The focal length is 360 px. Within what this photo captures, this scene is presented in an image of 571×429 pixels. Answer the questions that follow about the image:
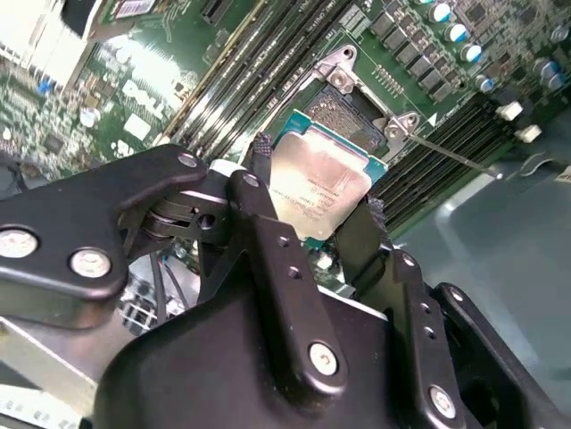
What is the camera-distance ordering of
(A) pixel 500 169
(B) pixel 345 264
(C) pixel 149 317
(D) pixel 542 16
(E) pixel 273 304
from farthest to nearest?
(C) pixel 149 317, (A) pixel 500 169, (D) pixel 542 16, (B) pixel 345 264, (E) pixel 273 304

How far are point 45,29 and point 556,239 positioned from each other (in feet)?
0.92

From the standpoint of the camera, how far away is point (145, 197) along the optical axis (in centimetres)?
8.4

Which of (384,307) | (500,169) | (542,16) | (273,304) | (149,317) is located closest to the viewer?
(273,304)

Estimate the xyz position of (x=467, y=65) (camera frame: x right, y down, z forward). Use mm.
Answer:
(102, -82, 196)

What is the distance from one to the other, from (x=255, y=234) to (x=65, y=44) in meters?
0.17

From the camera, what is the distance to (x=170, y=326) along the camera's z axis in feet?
0.20

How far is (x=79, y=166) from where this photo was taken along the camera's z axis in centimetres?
23.4

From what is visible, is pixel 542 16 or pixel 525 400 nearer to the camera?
pixel 525 400

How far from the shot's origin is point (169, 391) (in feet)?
0.17

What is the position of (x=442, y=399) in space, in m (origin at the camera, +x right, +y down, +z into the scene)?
(0.030, 0.036, 0.067)

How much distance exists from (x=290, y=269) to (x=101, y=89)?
7.33 inches

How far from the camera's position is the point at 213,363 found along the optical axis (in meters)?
0.06

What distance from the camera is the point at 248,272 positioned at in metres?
0.09

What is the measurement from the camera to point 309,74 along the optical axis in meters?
0.20

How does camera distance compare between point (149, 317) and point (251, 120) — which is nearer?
point (251, 120)

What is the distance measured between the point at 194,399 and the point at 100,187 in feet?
0.16

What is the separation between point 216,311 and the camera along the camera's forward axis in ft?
0.22

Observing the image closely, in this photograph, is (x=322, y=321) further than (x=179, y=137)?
No

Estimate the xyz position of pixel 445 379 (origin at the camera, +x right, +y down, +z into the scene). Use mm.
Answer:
(34, 35, 73)

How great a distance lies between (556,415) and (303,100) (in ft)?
0.58

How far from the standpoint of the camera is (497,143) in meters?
0.22

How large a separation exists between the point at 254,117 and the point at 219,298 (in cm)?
15.8
